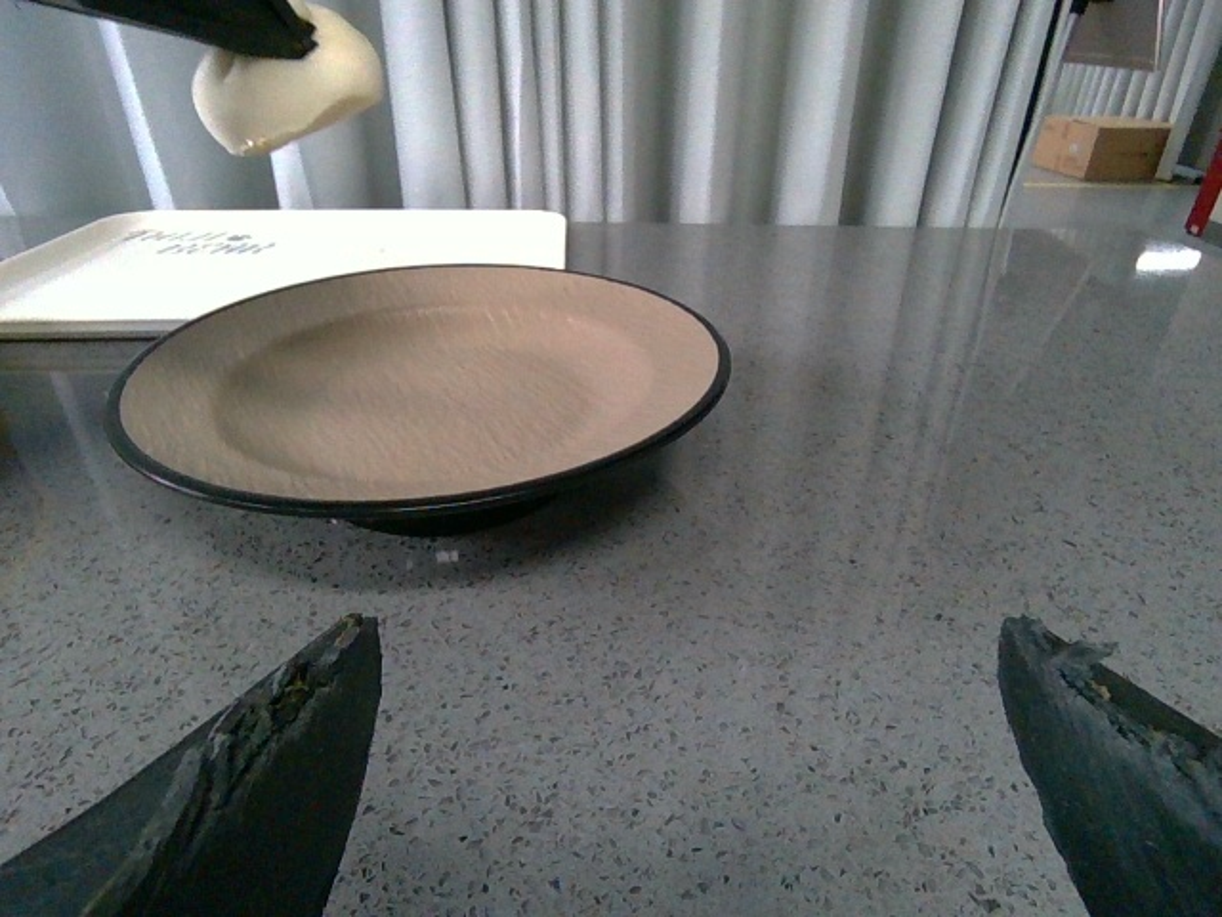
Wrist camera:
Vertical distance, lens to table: 15.6 cm.
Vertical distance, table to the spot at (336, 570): 0.0 cm.
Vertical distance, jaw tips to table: 8.6 cm.
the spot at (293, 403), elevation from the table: 2.5 cm.
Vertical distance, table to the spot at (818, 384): 0.0 cm.
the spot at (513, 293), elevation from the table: 4.5 cm.
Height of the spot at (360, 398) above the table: 2.2 cm.
